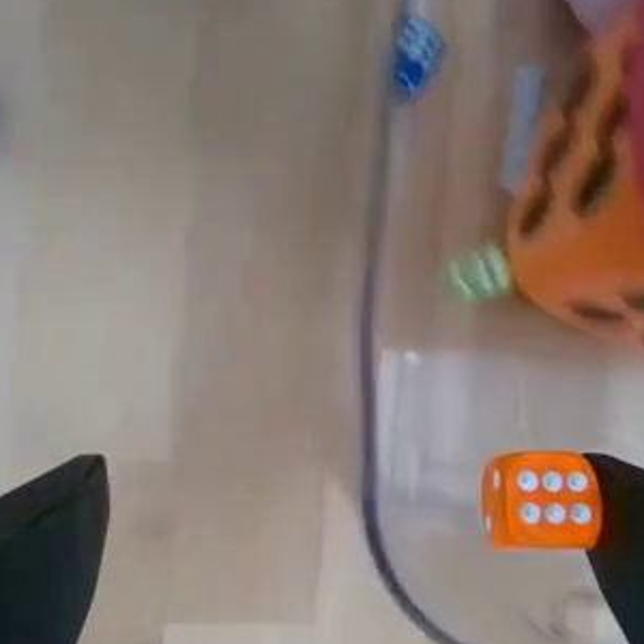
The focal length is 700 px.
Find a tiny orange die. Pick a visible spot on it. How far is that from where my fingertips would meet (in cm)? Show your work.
Where the fingertips would meet: at (353, 486), depth: about 10.9 cm
Tiny orange die: at (542, 499), depth: about 9.8 cm
Ahead = object depth - fingertip depth = 9.8 - 10.9 = -1.1 cm
Right of the fingertips: about 2.6 cm
Down from the fingertips: about 0.0 cm
Total distance = sqrt(ahead^2 + right^2 + down^2) = sqrt((-1.1)^2 + 2.6^2 + 0.0^2) = 2.8 cm
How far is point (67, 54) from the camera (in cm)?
21.3
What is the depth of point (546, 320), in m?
0.23
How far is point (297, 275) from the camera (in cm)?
22.0
